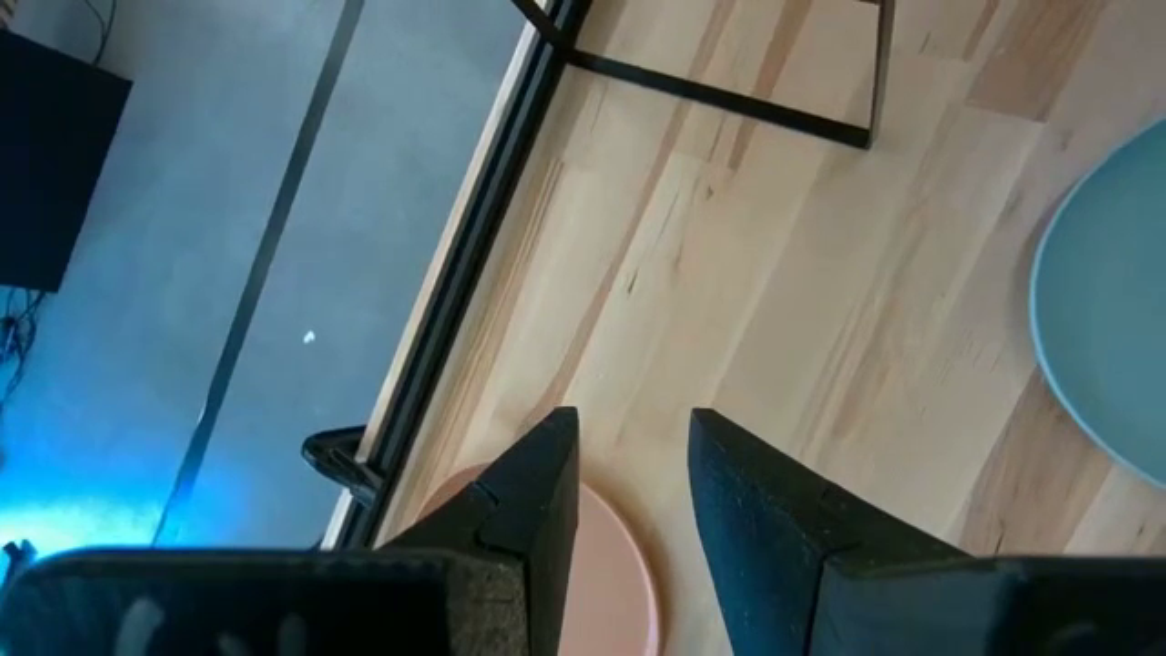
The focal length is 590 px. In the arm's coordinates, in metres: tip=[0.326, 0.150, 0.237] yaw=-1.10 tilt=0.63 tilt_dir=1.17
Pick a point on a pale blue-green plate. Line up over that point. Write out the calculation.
Pale blue-green plate: pixel (1099, 266)
Where the gripper would land: (796, 414)
Gap right in the picture ≈ 0.140 m
Gap up in the picture ≈ 0.069 m
Picture right, in the arm's axes = (cos(yaw), sin(yaw)) = (cos(-1.10), sin(-1.10)) = (0.454, -0.891)
Picture up, in the arm's axes = (-sin(yaw), cos(yaw)) = (0.891, 0.454)
Move = gap right × picture right + gap up × picture up = 0.140 × (0.454, -0.891) + 0.069 × (0.891, 0.454) = (0.125, -0.093) m
Target = tip + move = (0.326, 0.150) + (0.125, -0.093) = (0.451, 0.057) m
Length of the move = √(0.125² + (-0.093)²) = 0.156 m
Already lined up (within 0.02 m)? 0.156 ≥ 0.02, so no
